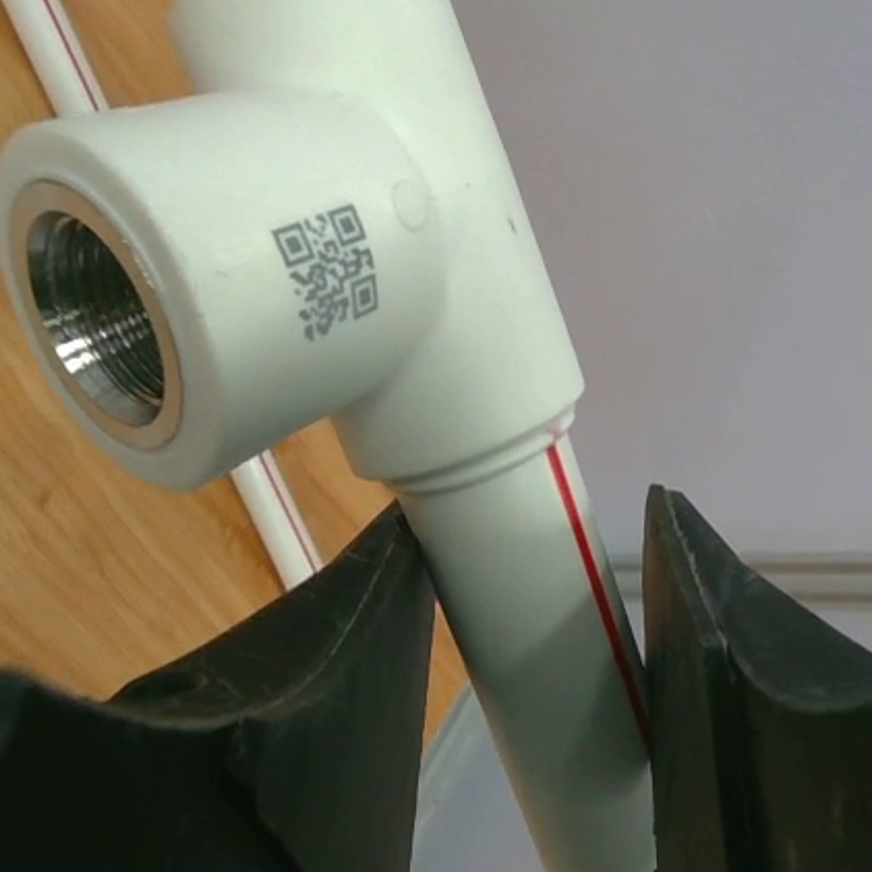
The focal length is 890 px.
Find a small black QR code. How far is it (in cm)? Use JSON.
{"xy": [326, 251], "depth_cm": 8.8}
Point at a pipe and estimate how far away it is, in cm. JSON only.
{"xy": [69, 69], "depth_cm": 45.3}
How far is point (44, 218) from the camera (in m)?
0.09
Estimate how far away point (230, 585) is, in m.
0.51
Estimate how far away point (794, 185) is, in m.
0.48
